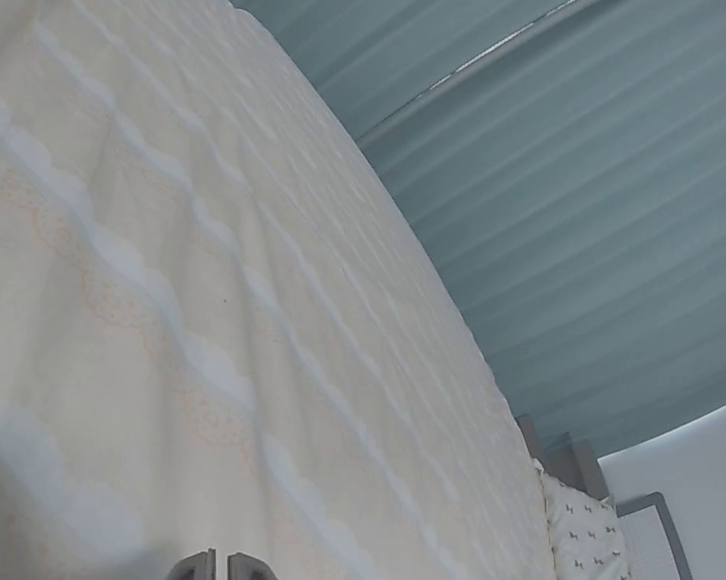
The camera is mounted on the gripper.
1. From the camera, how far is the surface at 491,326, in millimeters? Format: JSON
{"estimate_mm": 1554}
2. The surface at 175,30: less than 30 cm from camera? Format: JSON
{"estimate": false}
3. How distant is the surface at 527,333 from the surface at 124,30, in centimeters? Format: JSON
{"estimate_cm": 157.2}
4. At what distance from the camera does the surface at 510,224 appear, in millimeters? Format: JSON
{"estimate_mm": 1405}
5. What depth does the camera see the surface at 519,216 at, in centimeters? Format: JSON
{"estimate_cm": 139.0}
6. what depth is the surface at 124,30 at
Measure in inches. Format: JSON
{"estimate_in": 10.0}
